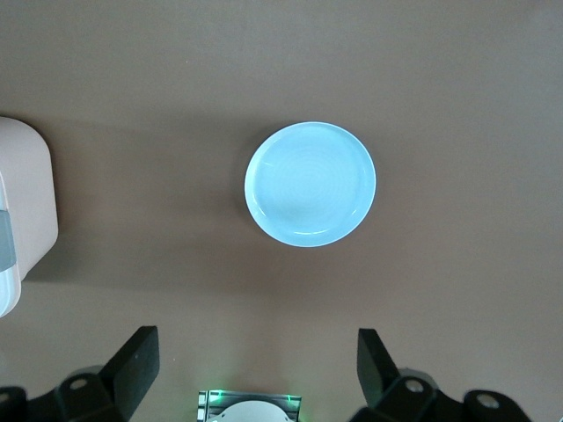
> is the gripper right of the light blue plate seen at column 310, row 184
no
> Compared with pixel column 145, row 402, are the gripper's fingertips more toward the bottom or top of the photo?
top
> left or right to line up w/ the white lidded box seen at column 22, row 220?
left
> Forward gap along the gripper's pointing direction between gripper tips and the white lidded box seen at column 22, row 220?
around 9 inches
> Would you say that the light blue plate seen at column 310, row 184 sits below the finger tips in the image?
no
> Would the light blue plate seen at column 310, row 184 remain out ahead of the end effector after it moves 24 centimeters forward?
yes
